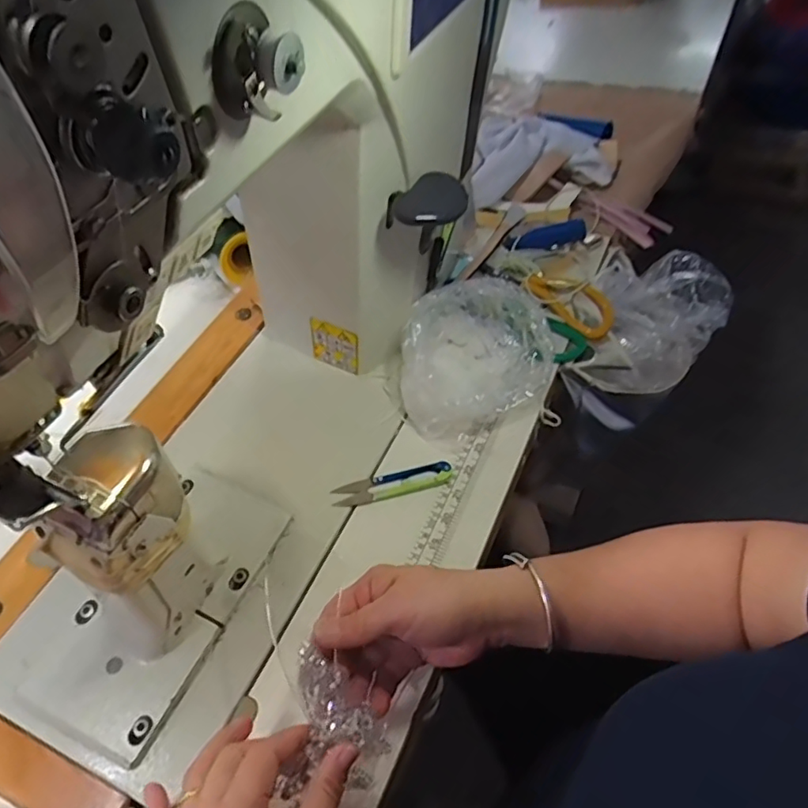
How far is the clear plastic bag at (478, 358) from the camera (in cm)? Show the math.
Edge pixels: (471, 278), (470, 435)
True span ≈ 14.4 cm
Span in pixels = √((471 − 470)² + (435 − 278)²) = 157 px
Focal length ≈ 590 px
Depth = focal length × true span / span in pixels = 590 × 14.4 / 157 = 54.1 cm
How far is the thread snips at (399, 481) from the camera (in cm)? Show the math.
Edge pixels: (335, 502), (452, 474)
True span ≈ 10.5 cm
Span in pixels = √((452 − 335)² + (502 − 474)²) = 120 px
Depth = focal length × true span / span in pixels = 590 × 10.5 / 120 = 51.6 cm
